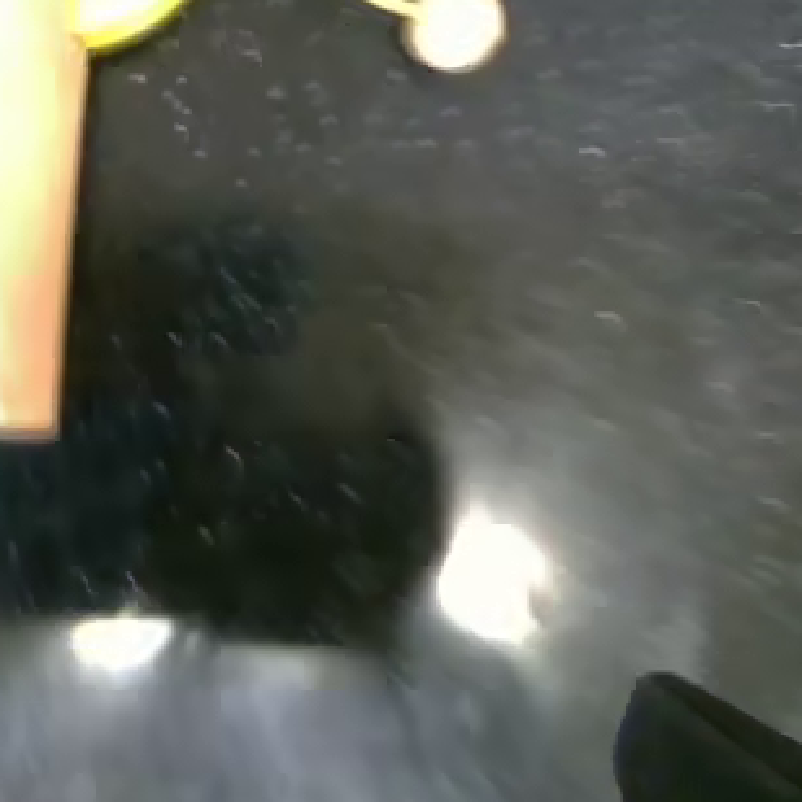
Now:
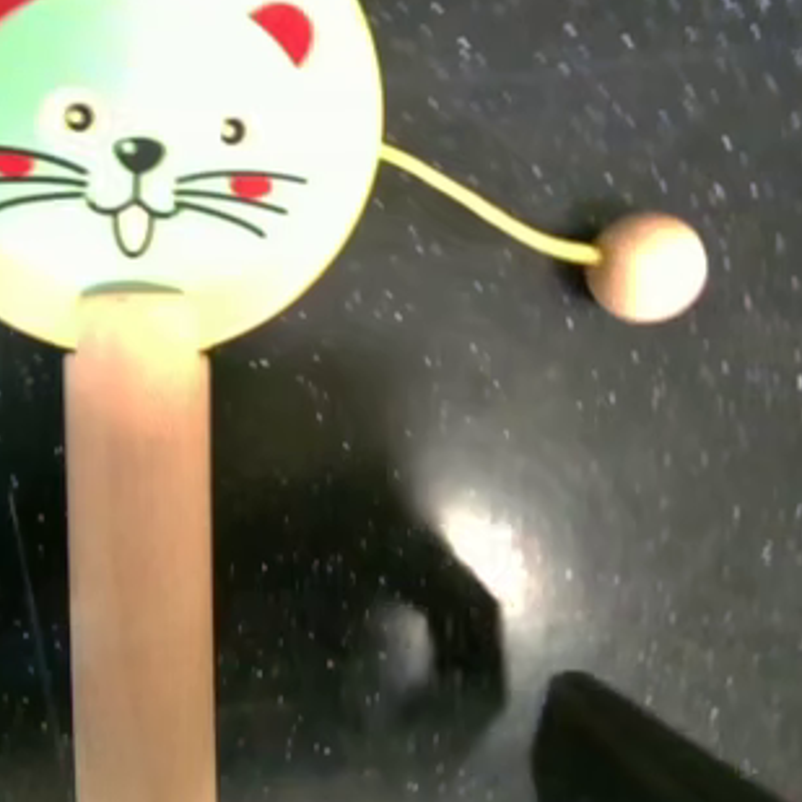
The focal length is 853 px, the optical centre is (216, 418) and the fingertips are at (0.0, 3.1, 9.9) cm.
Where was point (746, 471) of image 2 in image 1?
[536, 221]
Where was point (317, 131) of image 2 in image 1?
out of view
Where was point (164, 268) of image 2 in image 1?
out of view
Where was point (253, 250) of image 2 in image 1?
out of view
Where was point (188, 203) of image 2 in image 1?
out of view
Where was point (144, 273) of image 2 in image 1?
out of view
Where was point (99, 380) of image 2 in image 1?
out of view
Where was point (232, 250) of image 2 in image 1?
out of view
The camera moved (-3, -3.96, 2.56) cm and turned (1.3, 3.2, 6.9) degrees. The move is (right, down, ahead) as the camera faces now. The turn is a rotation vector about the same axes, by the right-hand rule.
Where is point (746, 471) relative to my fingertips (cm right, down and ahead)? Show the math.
Match in image 1: (536, 221)
Lens distortion: small
With the camera's turn undone = (536, 221) rotated by (-1.3, -3.2, -6.9) degrees = (457, 211)
Shift in x = 457 - 746 = -289 px
Pixels from centre = 457 - 216 = 241 px
Depth = (focal length * move right - pixels from centre * move ahead) / shift = (853 * (-3) - 241 * 2.56) / (-289) = (-2559 - 616.96) / (-289) = -3175.96 / (-289) = 11.0 cm
Right of the camera = (x - centre x) * depth / focal length = (746 - 216) * 11.0 / 853 = 6.8 cm
Down from the camera = (y - centre y) * depth / focal length = (471 - 418) * 11.0 / 853 = 0.7 cm
From the fingertips = (right, down, depth) - fingertips = (6.8, 0.7, 11.0) - (0.0, 3.1, 9.9) = (6.8, -2.4, 1.1) cm
Between the fingers? no
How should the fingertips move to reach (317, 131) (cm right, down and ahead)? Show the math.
Match in image 1: out of view, so can't triangulate
Estimated depth ≈ 8.6 cm
Right of the camera = (x - centre x) * depth / focal length = (317 - 216) * 8.6 / 853 = 1.0 cm
Down from the camera = (y - centre y) * depth / focal length = (131 - 418) * 8.6 / 853 = -2.9 cm
From the fingertips = (right, down, depth) - fingertips = (1.0, -2.9, 8.6) - (0.0, 3.1, 9.9) = (1.0, -6.0, -1.3) cm
Between the fingers? no
